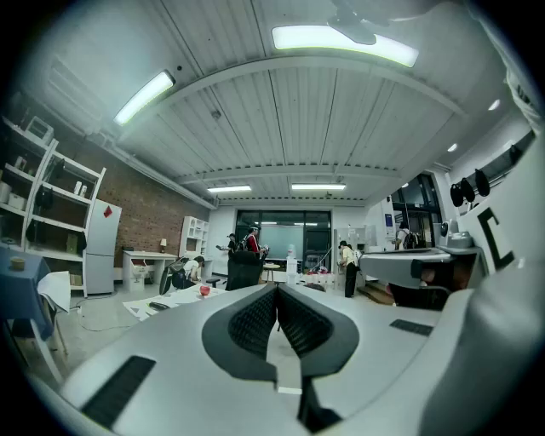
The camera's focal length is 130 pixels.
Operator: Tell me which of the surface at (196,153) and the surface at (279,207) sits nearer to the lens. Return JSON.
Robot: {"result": "surface at (196,153)"}
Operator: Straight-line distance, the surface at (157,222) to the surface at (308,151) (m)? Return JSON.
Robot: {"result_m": 3.88}
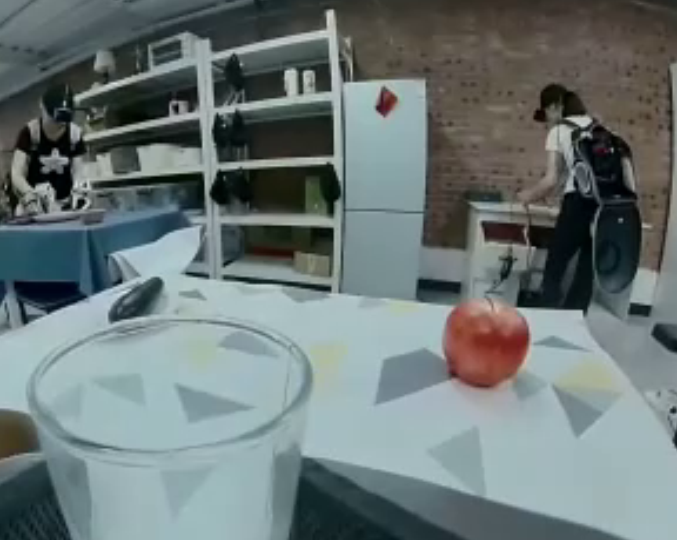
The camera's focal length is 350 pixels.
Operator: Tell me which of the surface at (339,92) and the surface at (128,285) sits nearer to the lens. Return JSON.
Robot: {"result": "surface at (128,285)"}
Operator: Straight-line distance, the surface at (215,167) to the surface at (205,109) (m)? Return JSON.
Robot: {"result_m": 0.46}
